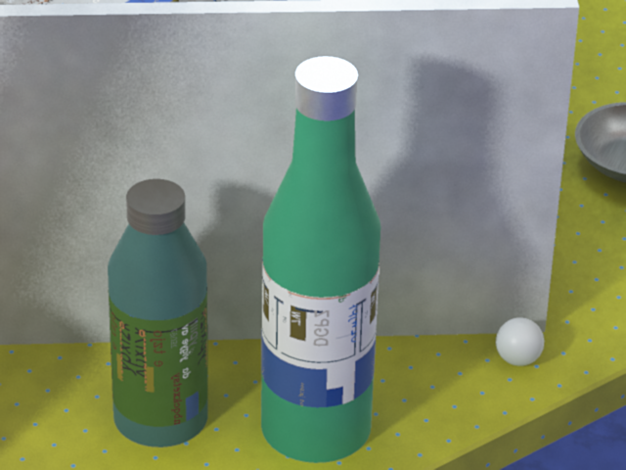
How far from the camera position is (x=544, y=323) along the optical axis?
54.70 inches

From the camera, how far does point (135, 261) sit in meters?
1.25

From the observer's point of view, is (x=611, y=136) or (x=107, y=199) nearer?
(x=107, y=199)

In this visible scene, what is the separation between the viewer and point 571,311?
4.620 feet

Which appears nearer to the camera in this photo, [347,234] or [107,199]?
[347,234]

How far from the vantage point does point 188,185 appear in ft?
4.31

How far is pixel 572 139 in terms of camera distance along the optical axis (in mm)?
1541

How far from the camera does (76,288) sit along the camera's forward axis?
135.3 centimetres

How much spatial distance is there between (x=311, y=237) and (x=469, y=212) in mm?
149

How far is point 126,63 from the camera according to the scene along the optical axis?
1.26 metres

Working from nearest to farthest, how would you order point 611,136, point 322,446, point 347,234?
point 347,234 → point 322,446 → point 611,136

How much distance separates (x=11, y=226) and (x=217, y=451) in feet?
0.54

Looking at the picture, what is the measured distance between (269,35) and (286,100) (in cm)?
4.2

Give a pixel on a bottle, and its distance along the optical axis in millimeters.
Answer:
(320, 279), 1226 millimeters

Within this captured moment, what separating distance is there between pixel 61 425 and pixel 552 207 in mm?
293

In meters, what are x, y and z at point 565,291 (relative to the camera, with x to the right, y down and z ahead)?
(0.148, 0.033, 1.423)

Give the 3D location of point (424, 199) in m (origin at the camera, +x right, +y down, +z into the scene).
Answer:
(0.060, -0.019, 1.329)

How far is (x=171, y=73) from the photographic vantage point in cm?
126.8
